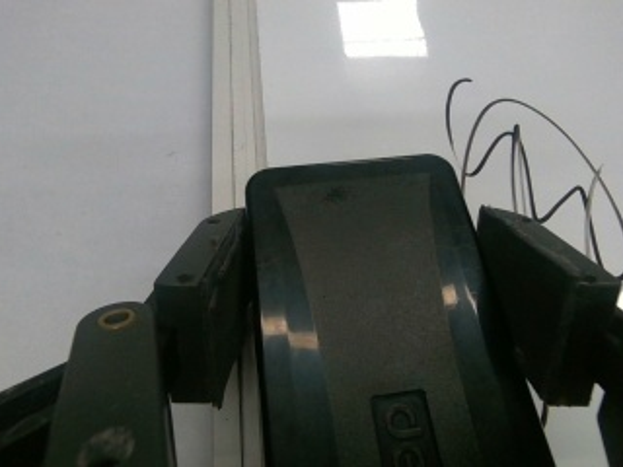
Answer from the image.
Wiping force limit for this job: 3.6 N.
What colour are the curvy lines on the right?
The curvy lines are black.
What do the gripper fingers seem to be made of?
Hard plastic
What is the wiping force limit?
The wiping force limit is 3.6 N.
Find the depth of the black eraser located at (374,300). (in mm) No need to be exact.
80 mm.
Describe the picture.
A gripper holds a dark, rounded rectangular object that looks like an eraser in front of a shiny white surface with a black scribble on the right.
